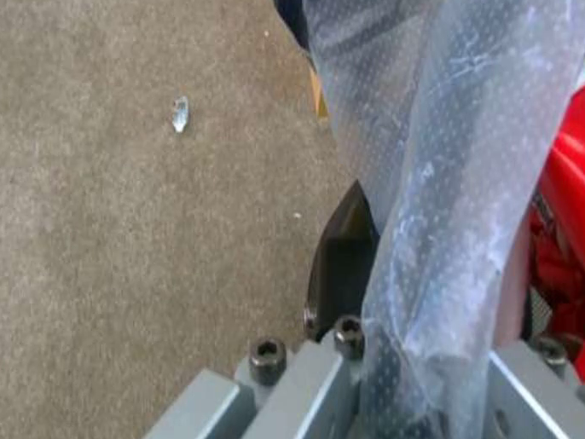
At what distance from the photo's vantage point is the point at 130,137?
1.676 ft

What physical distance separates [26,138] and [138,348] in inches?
9.32

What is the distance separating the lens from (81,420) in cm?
40.3

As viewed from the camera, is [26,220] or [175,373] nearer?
[175,373]

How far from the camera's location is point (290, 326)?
434 millimetres

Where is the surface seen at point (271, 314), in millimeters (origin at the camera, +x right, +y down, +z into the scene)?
(-20, 75, 441)

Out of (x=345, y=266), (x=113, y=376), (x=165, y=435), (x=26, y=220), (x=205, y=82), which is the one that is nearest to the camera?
(x=165, y=435)

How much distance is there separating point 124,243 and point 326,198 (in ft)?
0.733

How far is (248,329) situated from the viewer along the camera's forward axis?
1.425ft

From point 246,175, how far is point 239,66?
127 mm

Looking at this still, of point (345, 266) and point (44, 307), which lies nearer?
point (345, 266)

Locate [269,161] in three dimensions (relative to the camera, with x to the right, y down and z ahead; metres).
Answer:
(-0.025, -0.052, 0.506)

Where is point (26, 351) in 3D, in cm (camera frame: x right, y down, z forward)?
(-25.3, 9.5, 42.2)

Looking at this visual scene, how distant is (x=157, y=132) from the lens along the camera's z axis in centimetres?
51.5

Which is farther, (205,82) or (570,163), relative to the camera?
(205,82)

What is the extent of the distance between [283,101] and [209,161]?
112 mm

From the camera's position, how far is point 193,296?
1.462 ft

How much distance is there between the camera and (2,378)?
0.413 m

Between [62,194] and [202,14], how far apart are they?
0.831ft

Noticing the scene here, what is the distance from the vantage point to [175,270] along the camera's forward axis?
454 millimetres

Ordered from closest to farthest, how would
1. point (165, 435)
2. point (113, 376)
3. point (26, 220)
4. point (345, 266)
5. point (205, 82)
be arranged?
point (165, 435)
point (345, 266)
point (113, 376)
point (26, 220)
point (205, 82)

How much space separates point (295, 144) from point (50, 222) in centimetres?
27.4

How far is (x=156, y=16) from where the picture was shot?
58.3cm
